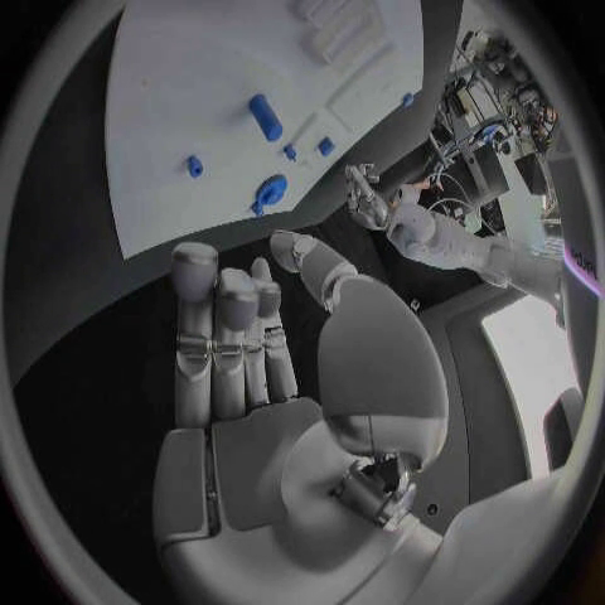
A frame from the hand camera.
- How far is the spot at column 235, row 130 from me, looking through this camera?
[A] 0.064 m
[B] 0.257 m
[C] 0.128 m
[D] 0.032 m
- C
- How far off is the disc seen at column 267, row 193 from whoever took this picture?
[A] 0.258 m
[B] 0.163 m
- A
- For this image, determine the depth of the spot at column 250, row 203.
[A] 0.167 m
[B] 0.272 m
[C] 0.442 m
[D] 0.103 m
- B
